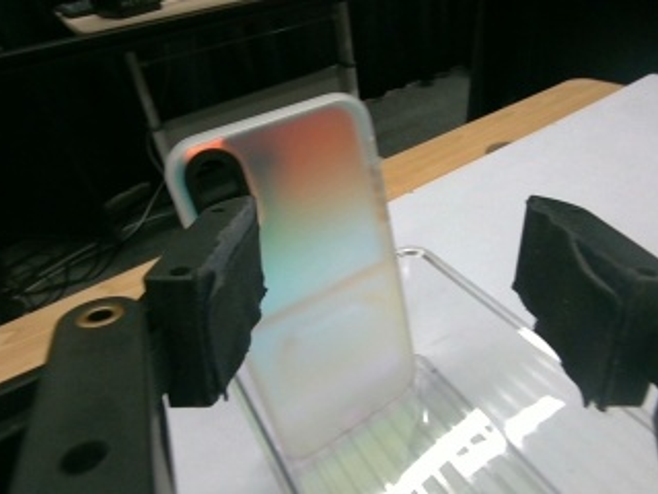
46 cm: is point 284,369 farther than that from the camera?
no
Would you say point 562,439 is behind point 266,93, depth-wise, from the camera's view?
no
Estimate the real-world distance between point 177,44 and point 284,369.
164.8 cm
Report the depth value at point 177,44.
156.5 cm
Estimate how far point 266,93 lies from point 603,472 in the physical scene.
162.7 cm
